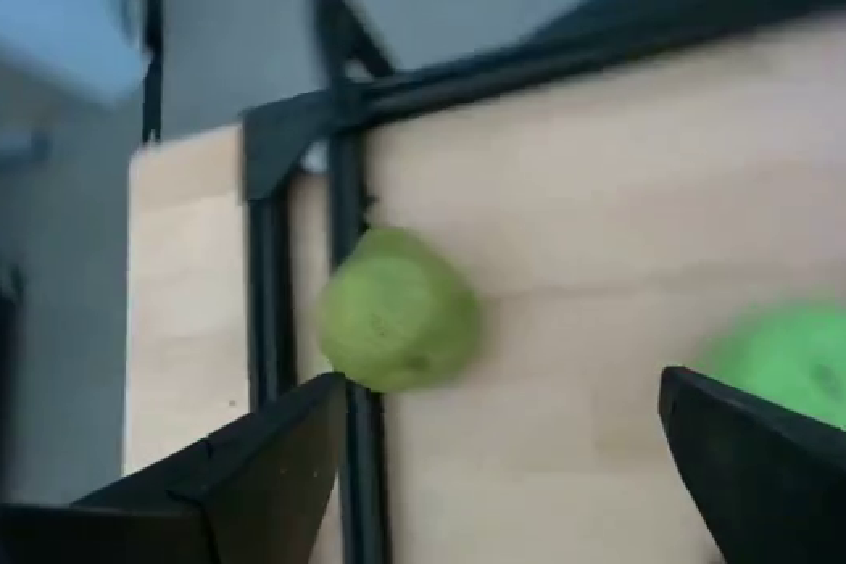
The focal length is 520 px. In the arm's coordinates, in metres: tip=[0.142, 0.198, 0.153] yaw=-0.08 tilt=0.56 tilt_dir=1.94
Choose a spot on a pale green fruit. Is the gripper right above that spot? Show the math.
Pale green fruit: at (400, 306)
Going straight down, the gripper lands at: (559, 377)
Offset right in the picture: about -0.063 m
Offset up in the picture: about 0.031 m
Picture right, in the arm's axes = (cos(yaw), sin(yaw)) = (cos(-0.08), sin(-0.08)) = (0.997, -0.080)
Picture up, in the arm's axes = (-sin(yaw), cos(yaw)) = (0.080, 0.997)
Move = offset right * picture right + offset up * picture up = -0.063 * (0.997, -0.080) + 0.031 * (0.080, 0.997) = (-0.060, 0.036) m
Target = tip + move = (0.142, 0.198) + (-0.060, 0.036) = (0.082, 0.234) m
Distance to move = sqrt((-0.060)^2 + 0.036^2) = 0.070 m
Lined up (within 0.02 m)? 0.070 >= 0.02, so no
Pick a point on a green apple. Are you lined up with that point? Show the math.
Green apple: at (819, 356)
Going straight down, the gripper lands at: (559, 377)
Offset right in the picture: about 0.096 m
Offset up in the picture: about 0.008 m
Picture right, in the arm's axes = (cos(yaw), sin(yaw)) = (cos(-0.08), sin(-0.08)) = (0.997, -0.080)
Picture up, in the arm's axes = (-sin(yaw), cos(yaw)) = (0.080, 0.997)
Move = offset right * picture right + offset up * picture up = 0.096 * (0.997, -0.080) + 0.008 * (0.080, 0.997) = (0.096, 0.000) m
Target = tip + move = (0.142, 0.198) + (0.096, 0.000) = (0.238, 0.198) m
Distance to move = sqrt(0.096^2 + 0.000^2) = 0.096 m
Lined up (within 0.02 m)? 0.096 >= 0.02, so no
